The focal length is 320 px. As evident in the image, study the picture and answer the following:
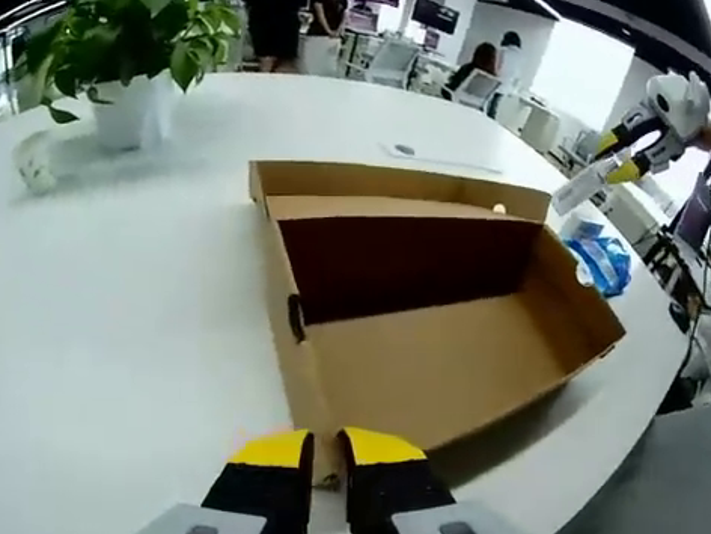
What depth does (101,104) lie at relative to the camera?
313mm

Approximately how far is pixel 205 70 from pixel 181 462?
0.477 m

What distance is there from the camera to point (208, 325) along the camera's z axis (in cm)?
23.3

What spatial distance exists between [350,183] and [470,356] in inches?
9.21

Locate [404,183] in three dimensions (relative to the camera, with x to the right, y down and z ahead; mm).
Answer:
(64, -108, 399)

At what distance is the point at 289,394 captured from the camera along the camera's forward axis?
0.199 m

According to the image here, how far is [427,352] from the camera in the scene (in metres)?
0.261

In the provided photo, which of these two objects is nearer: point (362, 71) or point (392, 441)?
point (392, 441)

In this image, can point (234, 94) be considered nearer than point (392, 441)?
No

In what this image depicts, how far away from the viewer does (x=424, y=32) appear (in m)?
3.098

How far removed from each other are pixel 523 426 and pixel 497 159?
2.205ft

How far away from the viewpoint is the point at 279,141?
1.607 feet

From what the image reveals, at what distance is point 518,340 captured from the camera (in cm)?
29.7

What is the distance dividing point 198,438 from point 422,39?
4.316m

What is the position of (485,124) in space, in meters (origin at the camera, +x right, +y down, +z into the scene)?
(0.477, -0.518, 1.006)

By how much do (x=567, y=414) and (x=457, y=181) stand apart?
331 mm

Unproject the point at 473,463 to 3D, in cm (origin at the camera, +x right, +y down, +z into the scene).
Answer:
(9.6, 14.9, 20.1)

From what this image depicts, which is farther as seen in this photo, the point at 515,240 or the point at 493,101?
the point at 493,101

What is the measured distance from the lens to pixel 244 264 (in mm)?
286

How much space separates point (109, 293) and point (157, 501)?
18.5 centimetres

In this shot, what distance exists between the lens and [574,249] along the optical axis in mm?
429

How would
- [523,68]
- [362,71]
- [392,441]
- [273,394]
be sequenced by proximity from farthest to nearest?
[523,68], [362,71], [273,394], [392,441]

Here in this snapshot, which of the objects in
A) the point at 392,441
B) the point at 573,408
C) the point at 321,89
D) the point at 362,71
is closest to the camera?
the point at 392,441
